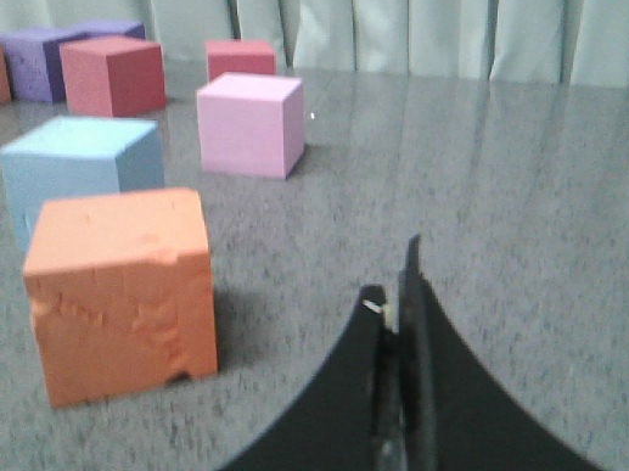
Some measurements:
<question>To center the gripper on the orange cube seen at (117,267), go left or right?</question>
<answer>left</answer>
<question>Would the hand remain short of the orange cube seen at (117,267) following a 6 cm forward move along its axis? True or false?</question>
<answer>true</answer>
